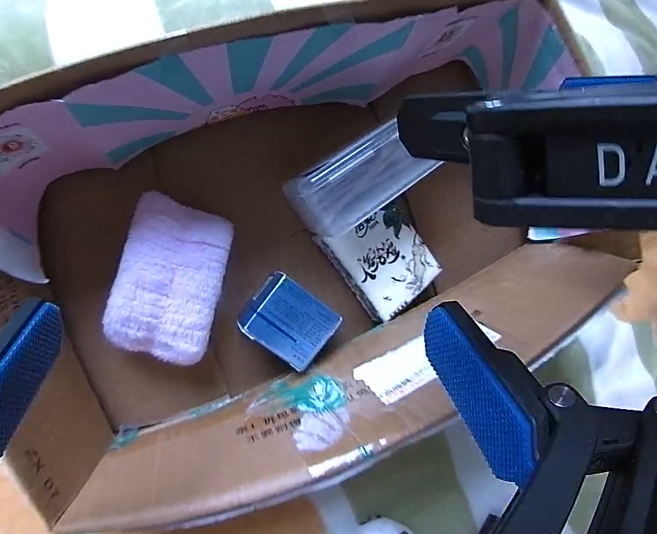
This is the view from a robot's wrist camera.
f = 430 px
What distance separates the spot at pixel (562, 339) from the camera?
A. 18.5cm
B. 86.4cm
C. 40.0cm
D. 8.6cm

A

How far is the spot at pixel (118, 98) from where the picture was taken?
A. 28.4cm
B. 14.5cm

B

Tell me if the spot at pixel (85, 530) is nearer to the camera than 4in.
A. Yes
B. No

B

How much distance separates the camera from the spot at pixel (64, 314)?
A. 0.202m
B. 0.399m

A

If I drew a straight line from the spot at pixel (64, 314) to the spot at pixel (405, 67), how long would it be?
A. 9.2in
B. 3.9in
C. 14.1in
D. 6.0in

A

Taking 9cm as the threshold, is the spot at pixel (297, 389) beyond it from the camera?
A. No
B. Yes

B

